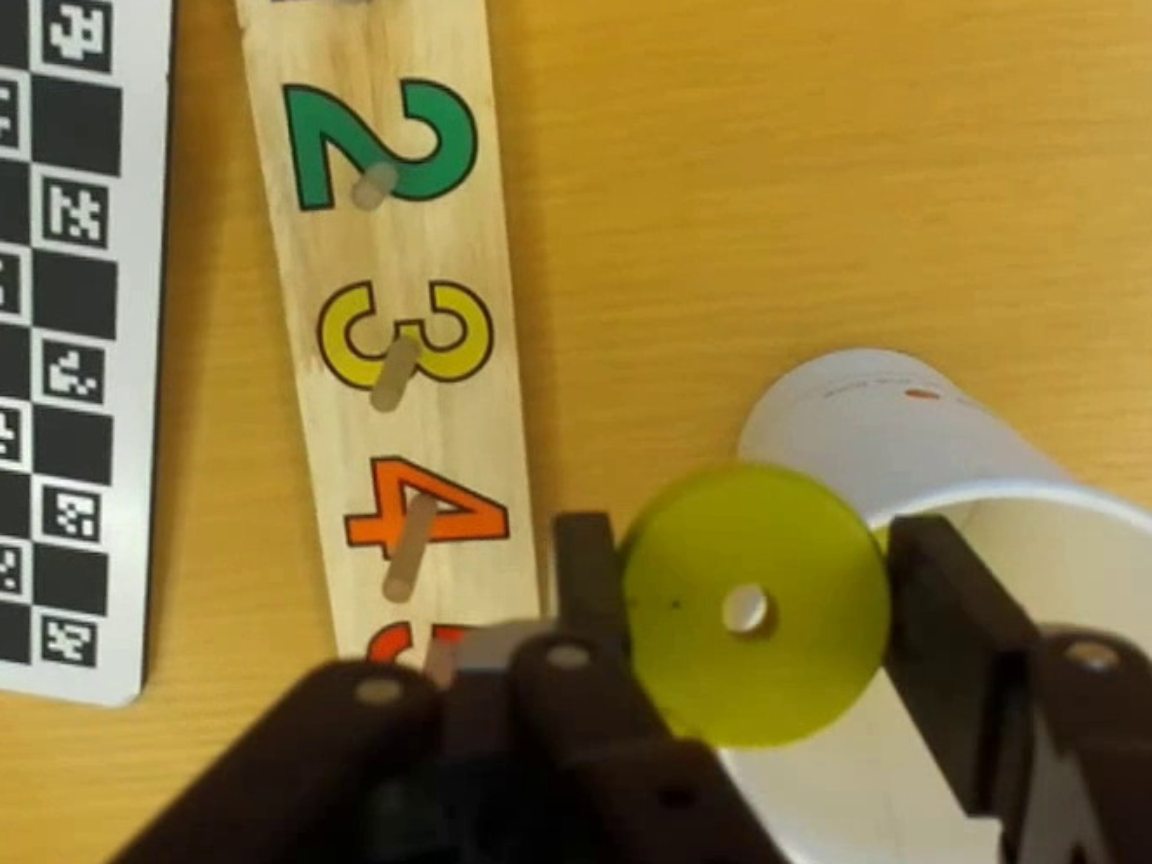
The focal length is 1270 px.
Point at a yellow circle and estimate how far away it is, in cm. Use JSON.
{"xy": [756, 694], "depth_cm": 17.3}
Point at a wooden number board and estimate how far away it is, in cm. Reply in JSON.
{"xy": [381, 261], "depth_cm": 29.4}
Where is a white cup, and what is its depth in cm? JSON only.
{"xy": [885, 433], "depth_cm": 23.9}
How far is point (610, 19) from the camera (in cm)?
28.3
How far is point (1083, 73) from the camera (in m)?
0.283
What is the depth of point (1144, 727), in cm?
11.3
